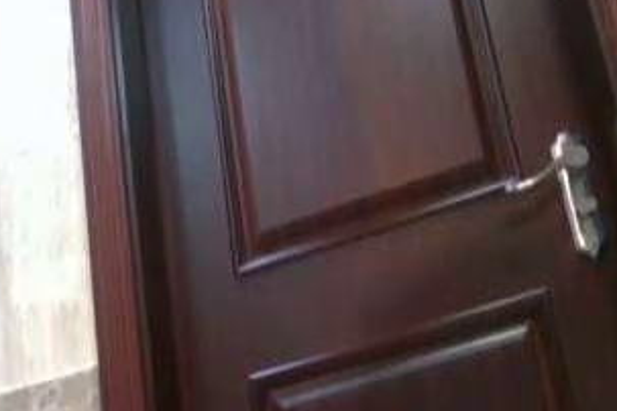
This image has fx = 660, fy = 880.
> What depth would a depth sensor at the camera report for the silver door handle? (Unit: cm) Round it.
96 centimetres
